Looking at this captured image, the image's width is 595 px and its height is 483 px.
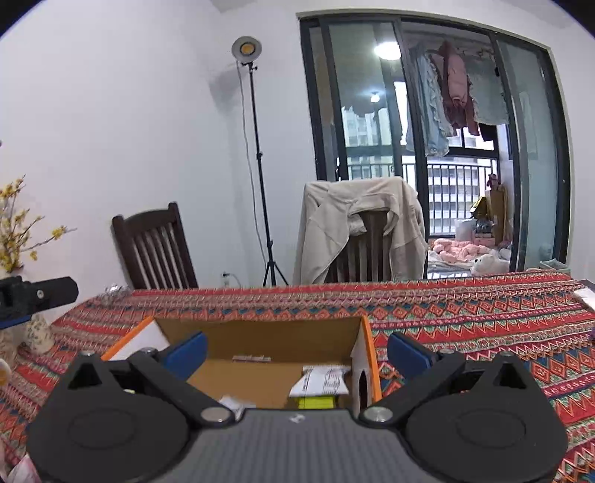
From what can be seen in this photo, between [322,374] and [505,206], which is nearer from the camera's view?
[322,374]

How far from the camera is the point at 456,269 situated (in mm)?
2598

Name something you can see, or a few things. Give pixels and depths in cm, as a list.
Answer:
- white packet (322, 381): 29.2 cm

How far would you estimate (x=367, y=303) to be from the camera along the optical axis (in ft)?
1.726

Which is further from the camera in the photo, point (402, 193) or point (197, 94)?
point (197, 94)

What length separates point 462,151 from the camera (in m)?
2.983

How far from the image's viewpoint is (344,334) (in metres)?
0.355

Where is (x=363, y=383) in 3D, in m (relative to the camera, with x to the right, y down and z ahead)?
(0.069, 0.122, 0.270)

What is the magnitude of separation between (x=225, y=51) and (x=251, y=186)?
1.087 m

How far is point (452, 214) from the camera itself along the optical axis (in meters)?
3.342

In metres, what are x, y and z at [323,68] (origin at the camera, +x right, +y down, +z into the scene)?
(0.186, -1.470, 1.645)

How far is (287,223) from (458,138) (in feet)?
9.375

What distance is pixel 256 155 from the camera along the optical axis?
1623 mm

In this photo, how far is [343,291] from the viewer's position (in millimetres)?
594

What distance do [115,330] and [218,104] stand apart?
1667 mm

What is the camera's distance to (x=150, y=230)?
3.169 ft

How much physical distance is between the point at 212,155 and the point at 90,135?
94.1 cm

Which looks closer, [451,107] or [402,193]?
[402,193]
